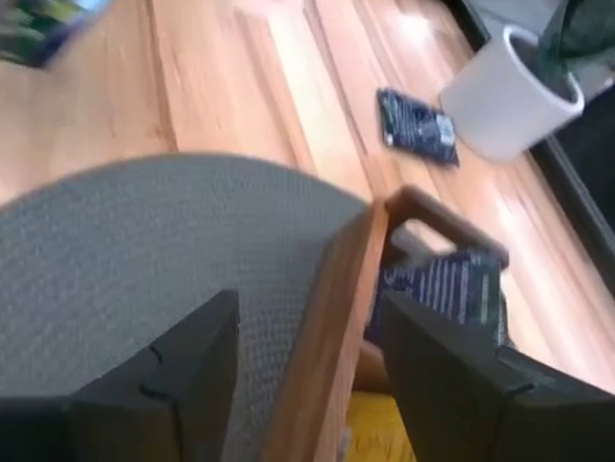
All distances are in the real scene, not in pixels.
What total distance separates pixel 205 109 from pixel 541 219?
12.61 inches

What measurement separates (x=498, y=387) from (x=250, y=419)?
0.148 metres

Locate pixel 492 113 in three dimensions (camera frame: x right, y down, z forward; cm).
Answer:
(15.6, -10.0, 38.9)

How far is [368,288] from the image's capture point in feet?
0.633

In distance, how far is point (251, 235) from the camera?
23.6 centimetres

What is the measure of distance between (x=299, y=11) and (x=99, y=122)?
0.740ft

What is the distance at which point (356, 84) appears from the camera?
0.367 meters

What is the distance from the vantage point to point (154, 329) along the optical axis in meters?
0.185

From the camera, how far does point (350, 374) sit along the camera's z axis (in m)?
0.168

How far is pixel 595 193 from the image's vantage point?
2052 mm

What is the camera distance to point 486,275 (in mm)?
201

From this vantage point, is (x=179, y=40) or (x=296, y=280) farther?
(x=179, y=40)

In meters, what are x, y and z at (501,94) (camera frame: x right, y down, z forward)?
(0.160, -0.113, 0.378)

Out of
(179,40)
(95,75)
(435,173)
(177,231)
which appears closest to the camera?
(177,231)

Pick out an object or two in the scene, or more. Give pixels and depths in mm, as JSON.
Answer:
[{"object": "dark blue sachet", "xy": [452, 292], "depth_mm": 198}]

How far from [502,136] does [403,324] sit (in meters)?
0.355

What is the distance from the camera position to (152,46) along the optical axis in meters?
0.266

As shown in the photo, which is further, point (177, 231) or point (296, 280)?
point (296, 280)
